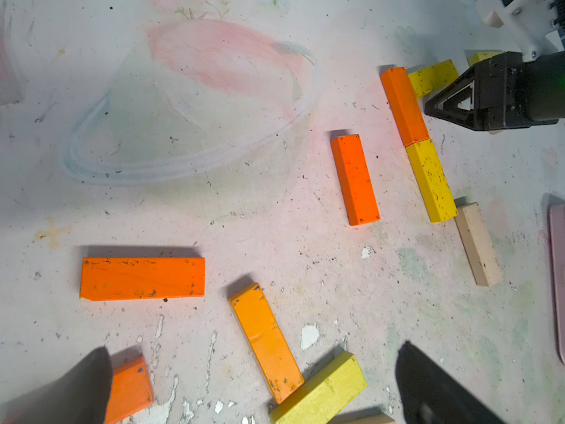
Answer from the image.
Query: If I'm looking through this camera, how far away is the orange bar located at (249, 303)?
A) 53.5 cm
B) 24.3 cm
Result: B)
Query: How far do I shift left or right to line up with the orange bar located at (249, 303)? Give it in centimetres.
Result: Left by 0.3 cm.
